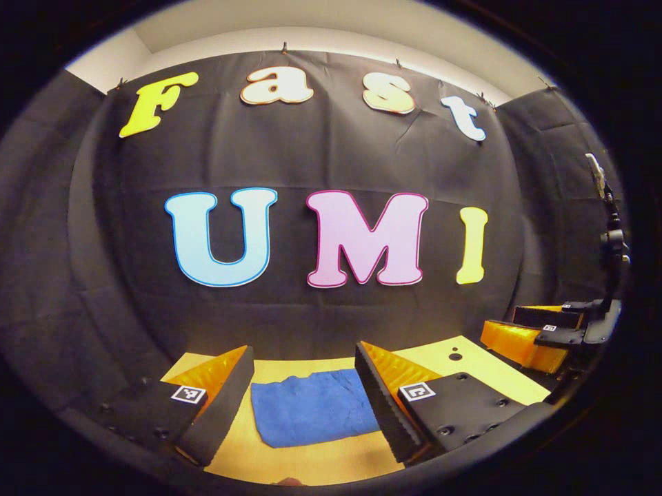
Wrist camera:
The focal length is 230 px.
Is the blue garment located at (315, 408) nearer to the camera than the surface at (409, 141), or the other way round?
The blue garment located at (315, 408).
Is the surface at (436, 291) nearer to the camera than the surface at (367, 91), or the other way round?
The surface at (367, 91).
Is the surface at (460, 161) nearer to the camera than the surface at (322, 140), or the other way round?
The surface at (322, 140).
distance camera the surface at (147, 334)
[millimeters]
445 millimeters.
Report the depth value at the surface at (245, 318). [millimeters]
512 millimeters.
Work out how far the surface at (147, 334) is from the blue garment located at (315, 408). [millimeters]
556 millimeters.
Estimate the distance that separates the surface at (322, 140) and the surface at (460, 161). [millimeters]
452 millimeters.
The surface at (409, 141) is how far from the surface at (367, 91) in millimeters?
205 millimeters.
